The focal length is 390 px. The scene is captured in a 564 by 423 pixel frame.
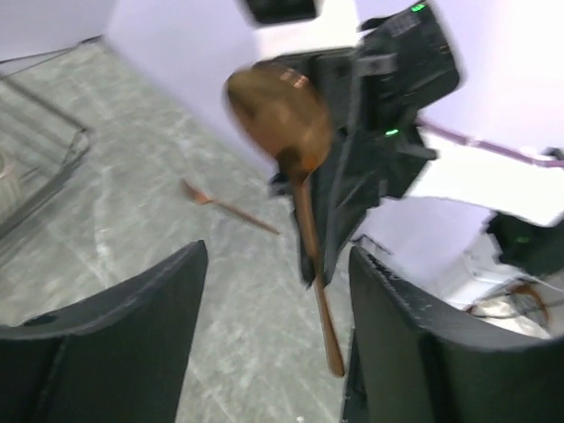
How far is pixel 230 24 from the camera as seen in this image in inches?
28.10

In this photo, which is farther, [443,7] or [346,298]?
[346,298]

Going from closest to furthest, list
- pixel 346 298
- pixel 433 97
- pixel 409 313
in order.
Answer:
pixel 409 313
pixel 433 97
pixel 346 298

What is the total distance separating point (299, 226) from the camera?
201 millimetres

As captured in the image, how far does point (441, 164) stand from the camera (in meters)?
0.35

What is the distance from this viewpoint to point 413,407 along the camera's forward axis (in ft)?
0.22

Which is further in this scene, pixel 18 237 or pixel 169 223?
pixel 169 223

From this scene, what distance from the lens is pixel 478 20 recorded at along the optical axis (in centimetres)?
61.5

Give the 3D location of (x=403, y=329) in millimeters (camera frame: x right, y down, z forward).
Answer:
(23, 22, 73)

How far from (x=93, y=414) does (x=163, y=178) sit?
2.030ft

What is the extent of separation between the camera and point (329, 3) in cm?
21.7

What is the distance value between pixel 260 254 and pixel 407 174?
40.0 centimetres

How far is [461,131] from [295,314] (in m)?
0.47

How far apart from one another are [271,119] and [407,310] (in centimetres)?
8.9

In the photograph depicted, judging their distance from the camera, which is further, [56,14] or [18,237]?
[56,14]

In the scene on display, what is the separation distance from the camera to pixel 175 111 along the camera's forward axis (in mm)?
780

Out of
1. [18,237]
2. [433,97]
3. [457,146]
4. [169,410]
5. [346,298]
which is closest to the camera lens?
[169,410]

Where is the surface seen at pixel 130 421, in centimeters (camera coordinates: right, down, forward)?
(-3.2, 4.5, 8.3)

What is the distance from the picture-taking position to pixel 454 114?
71.4 centimetres

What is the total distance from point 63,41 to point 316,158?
28.38 inches

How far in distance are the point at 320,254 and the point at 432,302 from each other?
4.46 inches

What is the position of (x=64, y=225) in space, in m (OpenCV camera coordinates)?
(-0.284, 0.018, 0.511)

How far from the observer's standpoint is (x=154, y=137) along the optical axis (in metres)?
0.70
